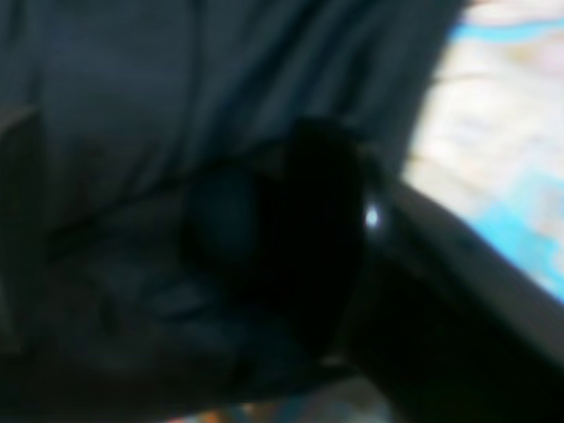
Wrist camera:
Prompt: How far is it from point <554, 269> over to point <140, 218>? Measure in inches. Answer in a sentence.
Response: Measured point to point, point <554, 269> and point <140, 218> are 4.6 in apart.

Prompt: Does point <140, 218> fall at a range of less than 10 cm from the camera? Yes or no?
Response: no

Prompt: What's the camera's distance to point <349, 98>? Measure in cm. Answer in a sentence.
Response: In this image, the depth of point <349, 98> is roughly 18.4 cm.

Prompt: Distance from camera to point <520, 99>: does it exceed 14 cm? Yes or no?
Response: yes

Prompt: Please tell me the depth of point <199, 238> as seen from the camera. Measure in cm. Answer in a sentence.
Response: Point <199, 238> has a depth from the camera of 16.6 cm.

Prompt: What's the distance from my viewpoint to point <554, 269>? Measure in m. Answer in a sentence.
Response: The distance between the lens and point <554, 269> is 0.179 m.

